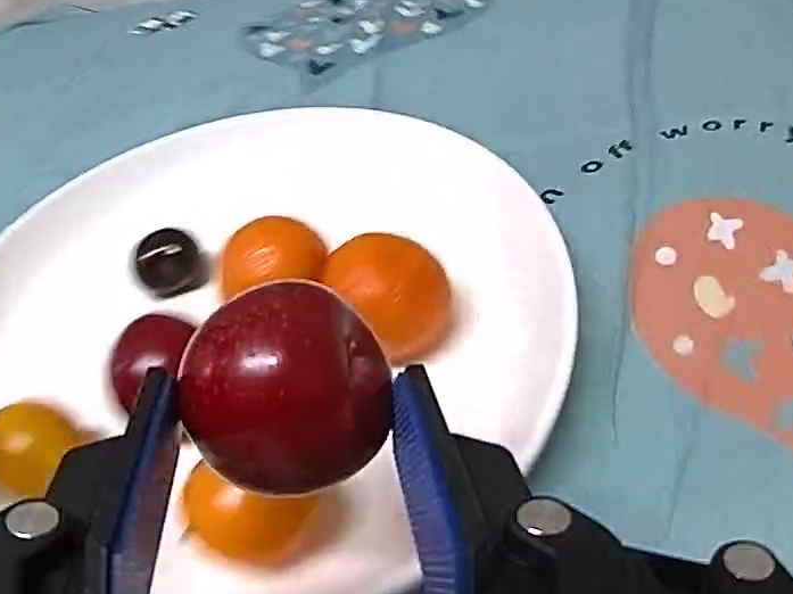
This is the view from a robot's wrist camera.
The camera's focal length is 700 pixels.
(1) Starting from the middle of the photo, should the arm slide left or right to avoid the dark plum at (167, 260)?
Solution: right
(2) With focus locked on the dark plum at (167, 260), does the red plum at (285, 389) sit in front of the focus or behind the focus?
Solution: in front of the focus
